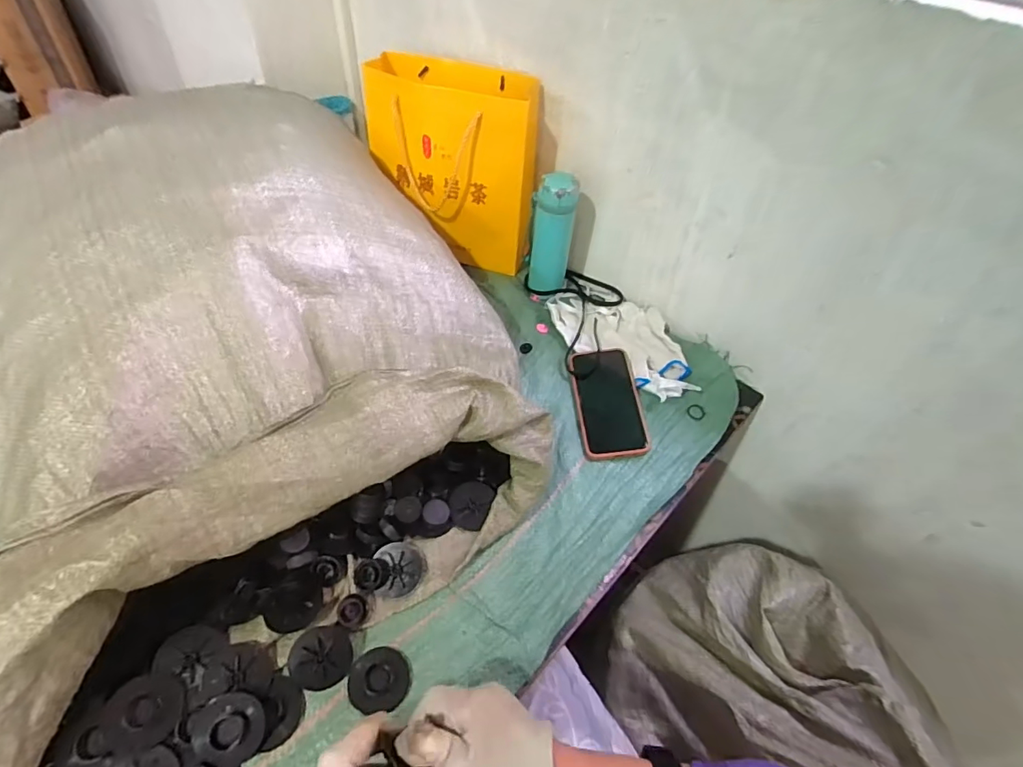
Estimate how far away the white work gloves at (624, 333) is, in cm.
72.3
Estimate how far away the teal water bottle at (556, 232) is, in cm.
73.9
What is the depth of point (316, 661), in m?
0.424
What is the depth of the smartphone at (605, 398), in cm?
64.8
